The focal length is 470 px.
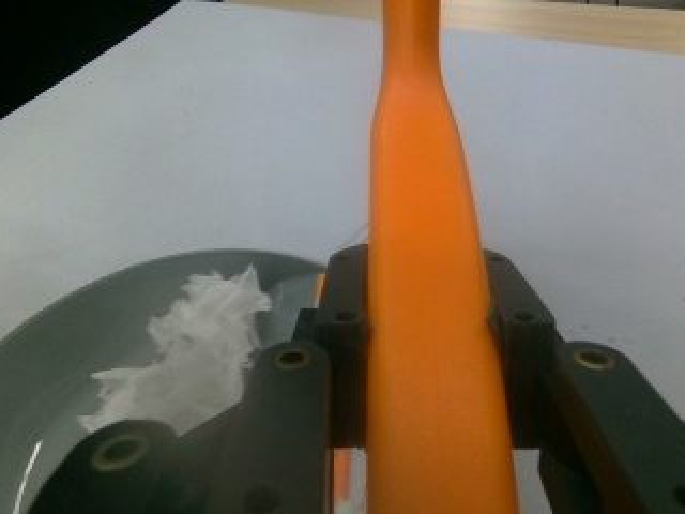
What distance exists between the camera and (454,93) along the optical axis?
0.300 meters

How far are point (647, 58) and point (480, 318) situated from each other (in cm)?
29.2

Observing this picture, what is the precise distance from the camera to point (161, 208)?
0.291 m

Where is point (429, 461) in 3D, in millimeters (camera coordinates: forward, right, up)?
(68, 13, -30)

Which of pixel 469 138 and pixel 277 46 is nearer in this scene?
pixel 469 138

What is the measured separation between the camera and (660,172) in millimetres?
219

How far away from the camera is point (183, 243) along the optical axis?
0.873ft

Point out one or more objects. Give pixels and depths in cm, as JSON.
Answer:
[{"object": "dustpan", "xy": [41, 354], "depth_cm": 20.5}]

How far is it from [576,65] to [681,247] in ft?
0.510

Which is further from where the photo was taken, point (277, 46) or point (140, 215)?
point (277, 46)

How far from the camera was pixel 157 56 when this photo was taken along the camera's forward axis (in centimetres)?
44.0

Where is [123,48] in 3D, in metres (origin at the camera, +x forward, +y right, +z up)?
(0.470, -0.214, 0.205)

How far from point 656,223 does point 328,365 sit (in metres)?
0.198

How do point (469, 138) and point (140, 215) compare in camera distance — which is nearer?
point (469, 138)

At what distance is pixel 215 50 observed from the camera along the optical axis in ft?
1.385

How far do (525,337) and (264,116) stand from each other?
29.3 cm

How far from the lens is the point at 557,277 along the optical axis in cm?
19.6

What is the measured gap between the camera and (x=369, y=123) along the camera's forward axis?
0.981 feet
